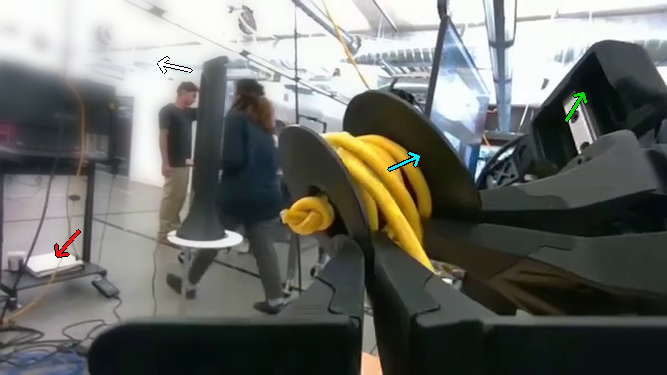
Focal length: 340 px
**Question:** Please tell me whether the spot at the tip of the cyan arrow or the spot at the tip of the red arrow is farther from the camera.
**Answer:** spot at the tip of the red arrow

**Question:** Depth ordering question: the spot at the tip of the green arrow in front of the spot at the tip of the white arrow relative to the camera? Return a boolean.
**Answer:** true

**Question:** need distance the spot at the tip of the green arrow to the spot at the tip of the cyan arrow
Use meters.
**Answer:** 0.11

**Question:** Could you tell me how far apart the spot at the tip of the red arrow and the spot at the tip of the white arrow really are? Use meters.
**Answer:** 3.16

